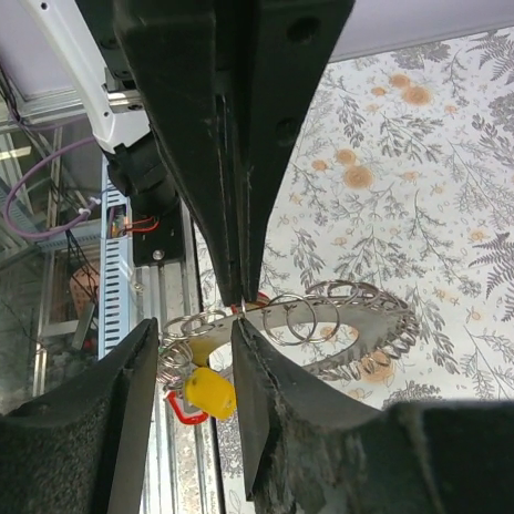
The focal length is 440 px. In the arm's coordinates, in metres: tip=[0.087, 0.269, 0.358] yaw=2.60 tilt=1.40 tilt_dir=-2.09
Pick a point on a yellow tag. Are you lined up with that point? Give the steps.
Yellow tag: pixel (209, 392)
Spot straight below the gripper: (257, 454)
Offset right in the picture: about -0.010 m
Offset up in the picture: about 0.002 m
Picture right, in the arm's axes = (cos(yaw), sin(yaw)) = (cos(2.60), sin(2.60)) = (-0.857, 0.516)
Picture up, in the arm's axes = (-sin(yaw), cos(yaw)) = (-0.516, -0.857)
Move = offset right * picture right + offset up * picture up = -0.010 * (-0.857, 0.516) + 0.002 * (-0.516, -0.857) = (0.008, -0.007) m
New position = tip + move = (0.087, 0.269) + (0.008, -0.007) = (0.095, 0.262) m
Length of the move = sqrt(0.008^2 + (-0.007)^2) = 0.011 m
Lined up (within 0.02 m)? 0.011 < 0.02, so yes
